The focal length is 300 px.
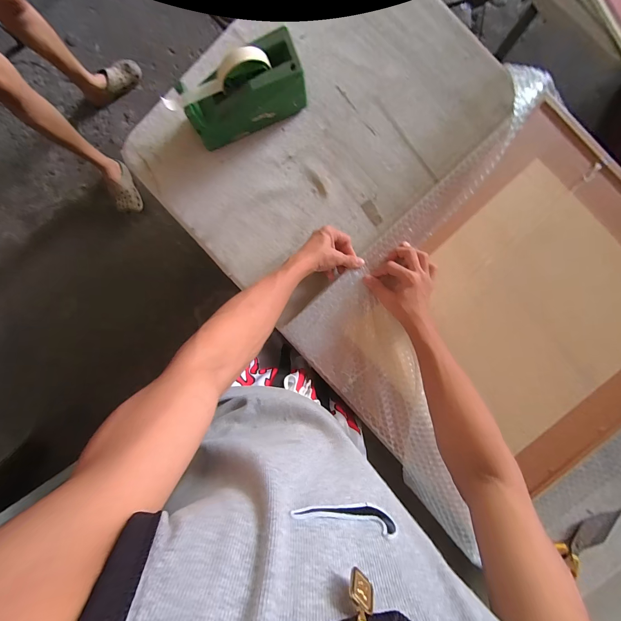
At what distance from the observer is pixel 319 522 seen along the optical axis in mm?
189

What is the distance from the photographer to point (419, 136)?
1.752 feet

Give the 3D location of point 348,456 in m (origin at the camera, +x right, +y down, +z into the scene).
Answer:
(0.036, 0.140, 0.286)

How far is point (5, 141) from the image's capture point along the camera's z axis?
135.1 cm

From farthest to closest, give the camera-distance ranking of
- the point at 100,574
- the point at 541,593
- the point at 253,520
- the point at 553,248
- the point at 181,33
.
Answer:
the point at 181,33 > the point at 553,248 > the point at 541,593 > the point at 253,520 > the point at 100,574

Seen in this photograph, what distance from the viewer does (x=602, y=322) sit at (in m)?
0.491

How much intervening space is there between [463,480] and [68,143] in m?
1.469

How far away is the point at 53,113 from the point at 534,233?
1.431 m

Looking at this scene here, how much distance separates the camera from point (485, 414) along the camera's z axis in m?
0.365

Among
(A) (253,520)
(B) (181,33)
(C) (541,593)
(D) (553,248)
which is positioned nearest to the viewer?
(A) (253,520)

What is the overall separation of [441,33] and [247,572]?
758 millimetres

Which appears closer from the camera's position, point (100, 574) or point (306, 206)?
point (100, 574)

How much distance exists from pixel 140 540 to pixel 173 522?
18mm

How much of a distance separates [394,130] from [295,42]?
0.235m

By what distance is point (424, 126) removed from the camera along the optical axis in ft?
1.746

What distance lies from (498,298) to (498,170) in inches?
8.31

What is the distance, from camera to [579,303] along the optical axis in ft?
1.614

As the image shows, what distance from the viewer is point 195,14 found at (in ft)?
4.165

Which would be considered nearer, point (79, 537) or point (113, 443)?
point (79, 537)

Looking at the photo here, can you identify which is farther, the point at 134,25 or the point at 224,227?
the point at 134,25

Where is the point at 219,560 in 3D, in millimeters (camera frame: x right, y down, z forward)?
(-45, 123, 146)

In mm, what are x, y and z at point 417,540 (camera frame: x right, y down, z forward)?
(76, 162, 209)

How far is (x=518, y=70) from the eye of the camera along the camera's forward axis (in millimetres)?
483
